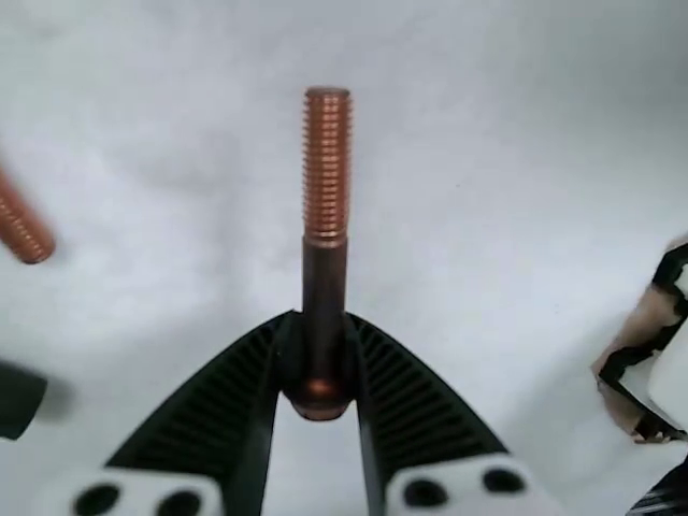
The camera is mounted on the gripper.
Between the copper bolt at (324,215) and the white desk at (515,161), the one that lies farther from the camera is the white desk.
Ranking the surface at (381,247) and the surface at (294,19) by depth, the farther comes out as the surface at (381,247).
In camera coordinates, the surface at (229,464) has a depth of 82 mm.
The depth at the surface at (300,324) is 123 mm.
Measured from the camera, the surface at (348,60) is 134 mm away.
